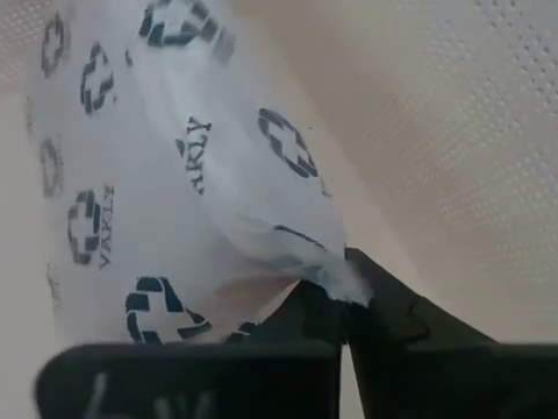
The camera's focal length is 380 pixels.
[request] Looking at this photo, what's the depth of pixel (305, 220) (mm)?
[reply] I'd say 100 mm.
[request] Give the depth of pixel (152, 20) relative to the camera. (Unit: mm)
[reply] Pixel (152, 20) sits about 115 mm away.
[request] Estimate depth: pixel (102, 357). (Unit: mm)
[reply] That's 35 mm.
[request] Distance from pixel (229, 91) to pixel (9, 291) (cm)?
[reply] 16.7 cm
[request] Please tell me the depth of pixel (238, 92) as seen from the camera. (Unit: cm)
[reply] Pixel (238, 92) sits about 11.2 cm away.
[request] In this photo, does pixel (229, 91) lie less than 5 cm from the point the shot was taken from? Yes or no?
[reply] no
